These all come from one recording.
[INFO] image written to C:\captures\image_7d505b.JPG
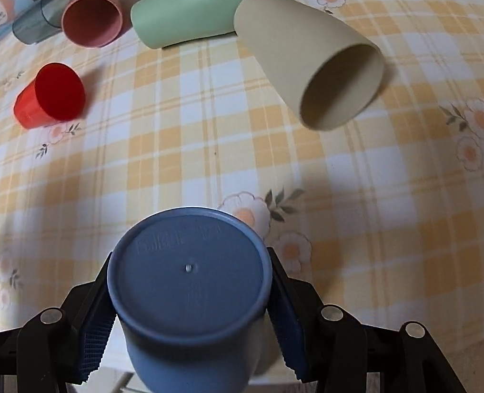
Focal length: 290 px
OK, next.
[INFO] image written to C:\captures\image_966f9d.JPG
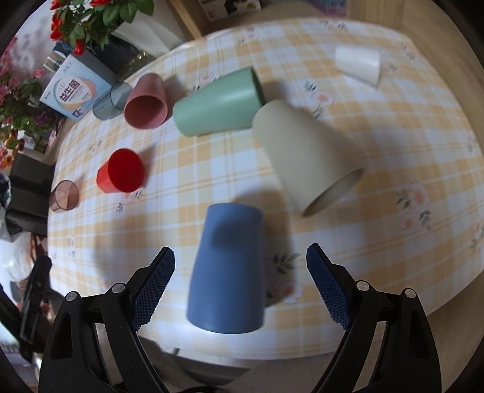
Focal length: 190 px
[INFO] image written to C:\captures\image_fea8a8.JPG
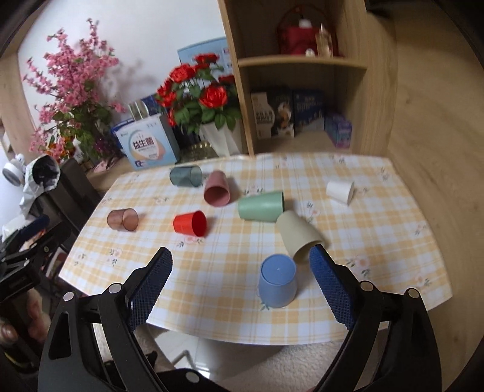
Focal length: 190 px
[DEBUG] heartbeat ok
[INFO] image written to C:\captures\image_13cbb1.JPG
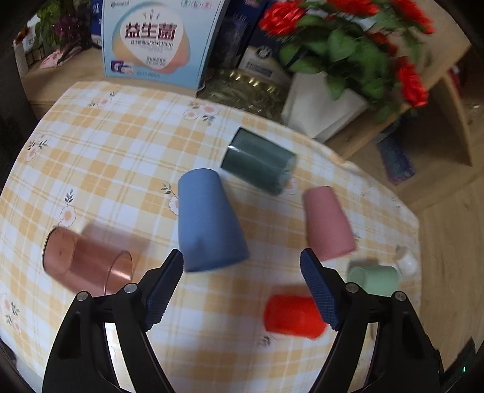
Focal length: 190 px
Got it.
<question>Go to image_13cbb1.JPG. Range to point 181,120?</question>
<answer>I'd estimate 289 mm.</answer>
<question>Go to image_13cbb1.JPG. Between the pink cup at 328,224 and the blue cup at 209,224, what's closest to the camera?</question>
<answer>The blue cup, I think.</answer>
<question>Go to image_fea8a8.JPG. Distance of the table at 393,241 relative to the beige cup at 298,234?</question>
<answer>It comes to 266 mm.</answer>
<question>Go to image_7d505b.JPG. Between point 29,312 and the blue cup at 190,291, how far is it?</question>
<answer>I get 245 mm.</answer>
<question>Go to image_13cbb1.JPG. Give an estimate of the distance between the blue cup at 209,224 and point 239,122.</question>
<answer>They're about 231 mm apart.</answer>
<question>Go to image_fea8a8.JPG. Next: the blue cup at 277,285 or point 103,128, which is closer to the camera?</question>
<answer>The blue cup at 277,285 is nearer the lens.</answer>
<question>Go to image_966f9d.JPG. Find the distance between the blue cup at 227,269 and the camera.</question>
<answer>I'd estimate 134 mm.</answer>
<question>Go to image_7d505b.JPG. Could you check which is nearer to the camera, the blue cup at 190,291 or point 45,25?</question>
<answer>It looks like the blue cup at 190,291 is nearer.</answer>
